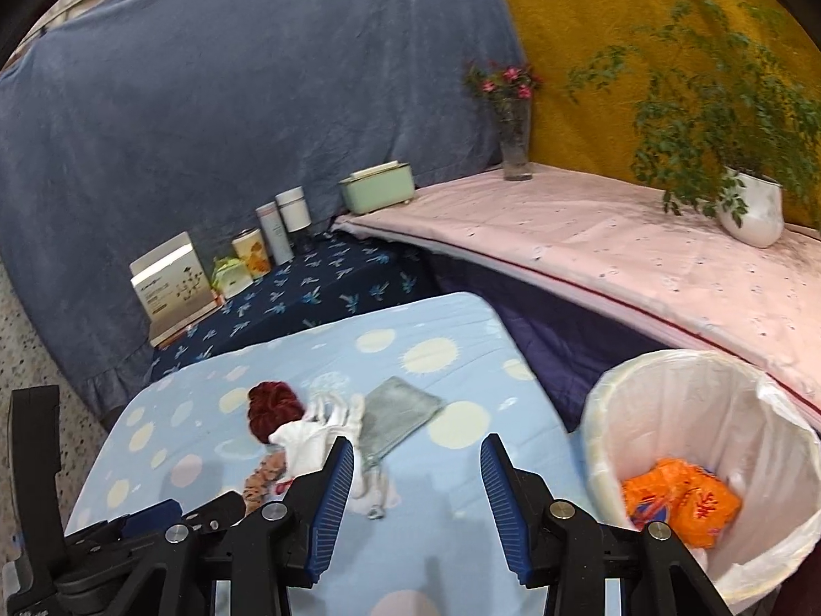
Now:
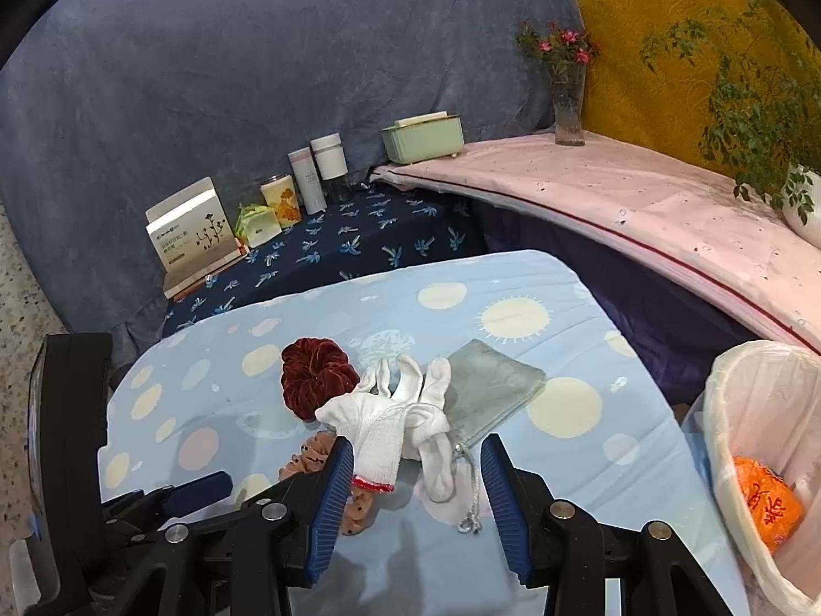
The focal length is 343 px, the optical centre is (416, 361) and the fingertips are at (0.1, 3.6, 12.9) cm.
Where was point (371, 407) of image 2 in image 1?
[308, 431]
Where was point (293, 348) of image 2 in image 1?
[256, 390]
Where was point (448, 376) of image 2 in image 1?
[362, 406]
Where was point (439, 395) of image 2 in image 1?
[357, 420]
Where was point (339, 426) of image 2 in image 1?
[286, 445]
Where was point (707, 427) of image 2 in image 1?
[584, 433]
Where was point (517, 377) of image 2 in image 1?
[420, 404]
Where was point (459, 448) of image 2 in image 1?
[372, 459]
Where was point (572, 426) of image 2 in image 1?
[462, 439]
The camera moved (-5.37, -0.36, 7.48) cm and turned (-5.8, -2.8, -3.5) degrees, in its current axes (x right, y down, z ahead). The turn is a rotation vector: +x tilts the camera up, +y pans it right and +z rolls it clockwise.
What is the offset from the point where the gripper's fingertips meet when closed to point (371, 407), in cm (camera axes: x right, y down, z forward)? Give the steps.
In image 1: (308, 431)
Lens distortion: too large to triangulate
Depth by eye ≈ 21.4 cm
Right of the camera = (x − centre x) × depth / focal length = (371 − 416) × 21.4 / 343 = -2.8 cm
Down from the camera = (y − centre y) × depth / focal length = (407 − 361) × 21.4 / 343 = 2.9 cm
Offset = (right, down, depth) − fingertips = (-2.8, 2.9, 21.4) − (0.1, 3.6, 12.9) = (-2.9, -0.7, 8.5) cm
If I closed now, would that point be between the fingertips? no
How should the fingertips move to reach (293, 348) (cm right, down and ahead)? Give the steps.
In image 1: (256, 390)
Lens distortion: too large to triangulate
Depth by eye ≈ 28.7 cm
Right of the camera ≈ -10.8 cm
Down from the camera ≈ -1.1 cm
Offset = (right, down, depth) − fingertips = (-10.8, -1.1, 28.7) − (0.1, 3.6, 12.9) = (-10.9, -4.7, 15.8) cm
If I closed now, would that point be between the fingertips? no
